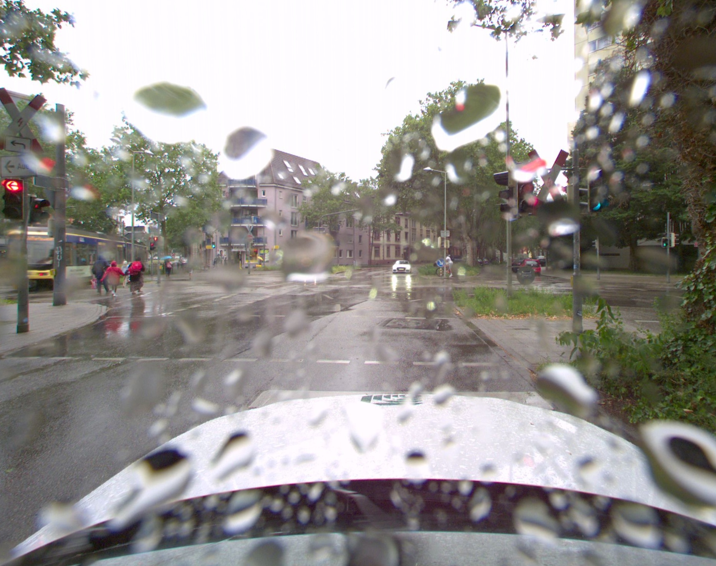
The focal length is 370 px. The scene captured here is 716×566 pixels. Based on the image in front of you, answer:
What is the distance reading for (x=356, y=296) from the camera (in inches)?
532

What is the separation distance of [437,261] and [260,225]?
33752mm

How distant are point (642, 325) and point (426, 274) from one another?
27.7m

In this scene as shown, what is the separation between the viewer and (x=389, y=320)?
8700mm

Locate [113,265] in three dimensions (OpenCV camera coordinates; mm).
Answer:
(-9646, -740, 15534)

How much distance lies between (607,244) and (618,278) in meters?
0.64

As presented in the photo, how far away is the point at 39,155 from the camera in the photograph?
8183mm

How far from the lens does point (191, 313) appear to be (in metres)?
10.3

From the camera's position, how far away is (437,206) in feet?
138

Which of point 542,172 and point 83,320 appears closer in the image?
point 542,172

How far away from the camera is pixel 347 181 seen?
55.0m

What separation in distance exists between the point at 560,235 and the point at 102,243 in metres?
41.2

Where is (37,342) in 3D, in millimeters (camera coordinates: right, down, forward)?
(-5944, 1060, 7527)

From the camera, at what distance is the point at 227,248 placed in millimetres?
55107

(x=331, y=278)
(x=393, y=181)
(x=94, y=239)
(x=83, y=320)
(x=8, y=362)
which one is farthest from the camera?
(x=331, y=278)

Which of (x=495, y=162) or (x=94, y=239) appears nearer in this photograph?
(x=495, y=162)

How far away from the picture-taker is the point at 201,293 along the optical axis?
15412mm

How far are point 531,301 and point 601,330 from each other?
2949 millimetres

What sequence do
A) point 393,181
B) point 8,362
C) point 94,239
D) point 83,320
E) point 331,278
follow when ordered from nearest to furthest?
point 8,362 < point 83,320 < point 94,239 < point 393,181 < point 331,278

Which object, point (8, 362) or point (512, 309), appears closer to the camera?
point (8, 362)

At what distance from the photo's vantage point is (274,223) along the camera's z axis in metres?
54.1

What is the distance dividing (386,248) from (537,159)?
71535mm

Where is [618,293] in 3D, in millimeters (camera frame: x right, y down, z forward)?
(4615, 183, 6222)
